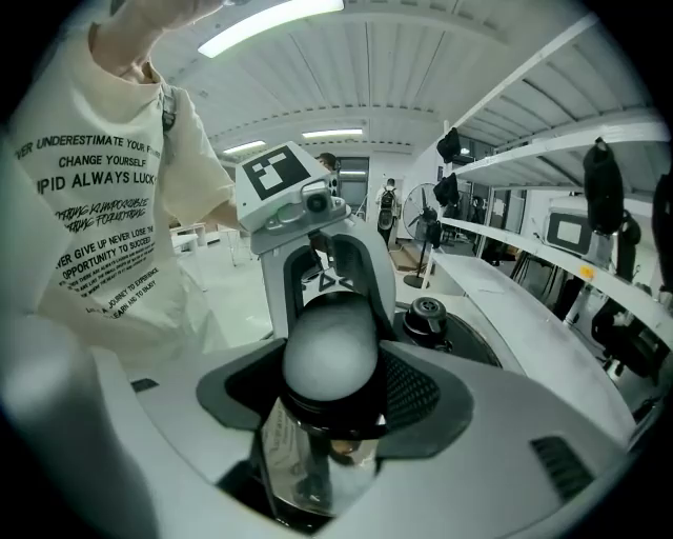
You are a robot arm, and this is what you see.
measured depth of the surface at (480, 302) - 71.9 cm
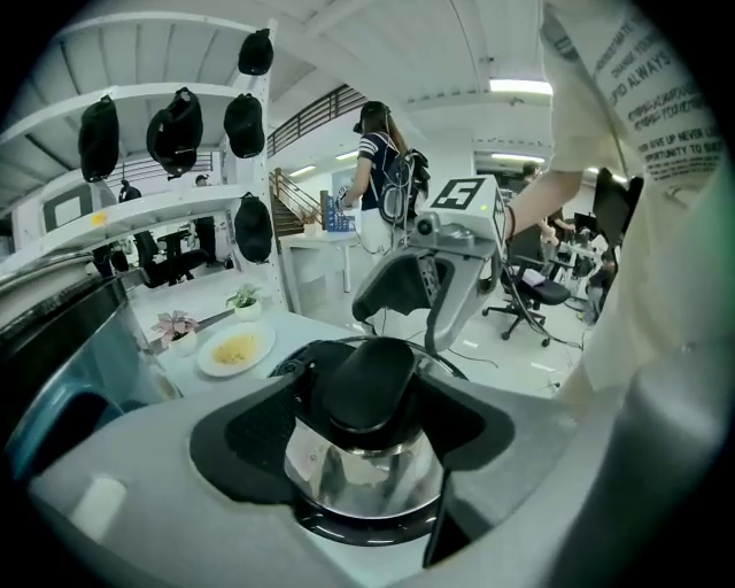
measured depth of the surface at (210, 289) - 69.5 cm
